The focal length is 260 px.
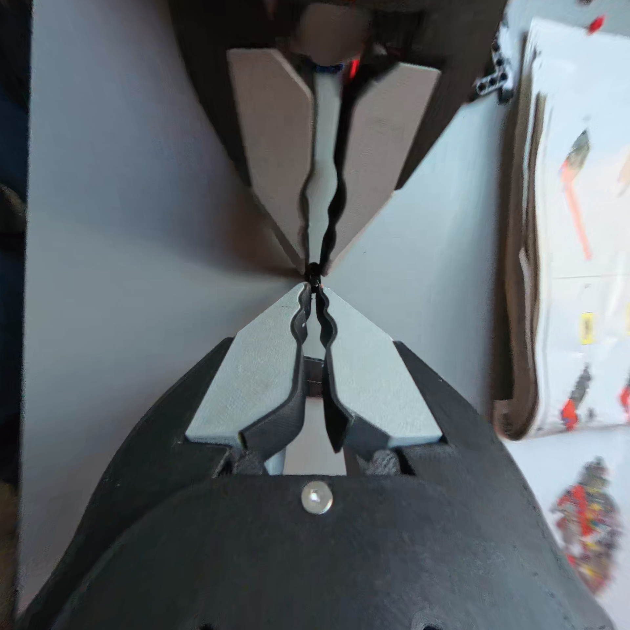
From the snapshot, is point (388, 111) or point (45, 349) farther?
point (45, 349)

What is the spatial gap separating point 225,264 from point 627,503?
1.336 ft

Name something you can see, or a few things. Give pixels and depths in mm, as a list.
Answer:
- booklet [579, 272]: 177 mm
- table [136, 204]: 144 mm
- grey perforated plastic beam [494, 80]: 162 mm

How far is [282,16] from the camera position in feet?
0.232

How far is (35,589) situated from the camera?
167 millimetres

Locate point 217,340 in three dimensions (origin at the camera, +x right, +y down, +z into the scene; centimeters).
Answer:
(-6.1, 1.6, 16.3)

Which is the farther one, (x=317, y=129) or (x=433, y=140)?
(x=317, y=129)

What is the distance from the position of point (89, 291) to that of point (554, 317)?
282 millimetres

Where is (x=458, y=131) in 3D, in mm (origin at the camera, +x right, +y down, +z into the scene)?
(92, -118, 170)

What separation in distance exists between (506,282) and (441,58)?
158mm

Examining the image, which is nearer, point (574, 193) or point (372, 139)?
point (372, 139)

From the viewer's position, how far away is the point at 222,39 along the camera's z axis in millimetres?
73

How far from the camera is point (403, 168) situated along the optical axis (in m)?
0.105

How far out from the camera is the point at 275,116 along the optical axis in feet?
0.289

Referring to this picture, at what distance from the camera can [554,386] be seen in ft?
0.573

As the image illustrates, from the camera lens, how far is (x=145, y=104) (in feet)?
0.452

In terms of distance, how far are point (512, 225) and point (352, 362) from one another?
174 mm

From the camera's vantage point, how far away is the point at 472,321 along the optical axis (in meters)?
0.193
